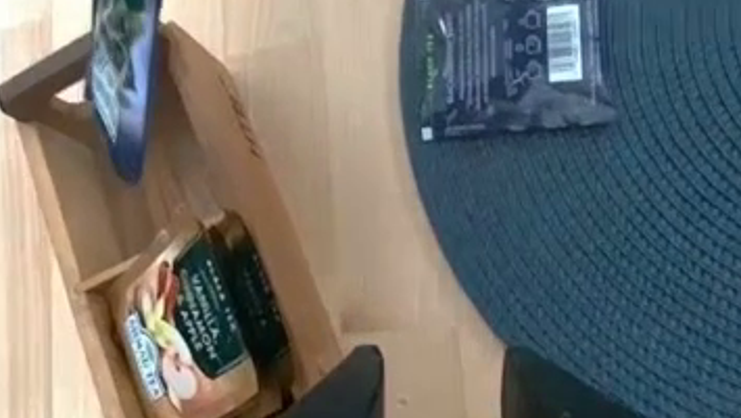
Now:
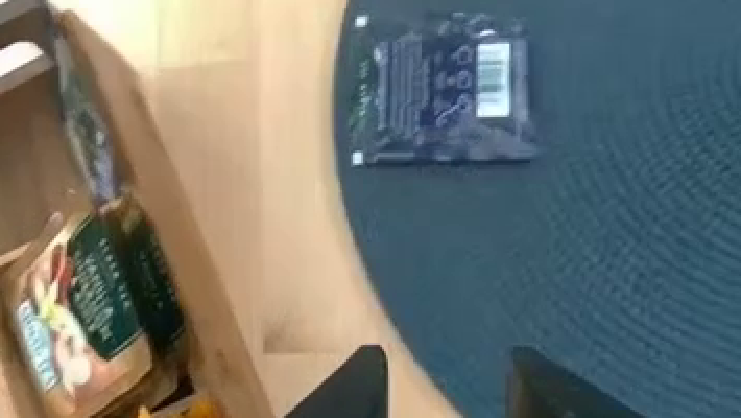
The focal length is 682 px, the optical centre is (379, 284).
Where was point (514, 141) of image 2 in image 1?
[589, 104]
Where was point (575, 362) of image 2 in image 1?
[661, 330]
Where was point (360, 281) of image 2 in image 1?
[435, 256]
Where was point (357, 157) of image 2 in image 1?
[427, 132]
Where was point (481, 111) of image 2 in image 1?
[552, 76]
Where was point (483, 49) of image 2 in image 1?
[551, 12]
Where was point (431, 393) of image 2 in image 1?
hidden
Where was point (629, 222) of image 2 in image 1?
[715, 182]
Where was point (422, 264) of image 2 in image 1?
[498, 236]
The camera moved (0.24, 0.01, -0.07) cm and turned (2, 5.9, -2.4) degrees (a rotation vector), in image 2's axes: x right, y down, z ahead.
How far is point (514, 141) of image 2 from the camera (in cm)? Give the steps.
Match in image 1: (589, 104)
Lens distortion: small
Without the rotation = (589, 104) rotated by (-2, -5.9, 2.4) degrees = (519, 141)
Shift in x = 519 - 514 = 5 px, too small to triangulate
Depth by eye ≈ 27.3 cm
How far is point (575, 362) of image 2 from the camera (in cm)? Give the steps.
Match in image 1: (661, 330)
Lens distortion: small
Without the rotation = (661, 330) rotated by (-2, -5.9, 2.4) degrees = (580, 362)
Shift in x = 580 - 575 = 5 px, too small to triangulate
Depth by eye ≈ 25.4 cm
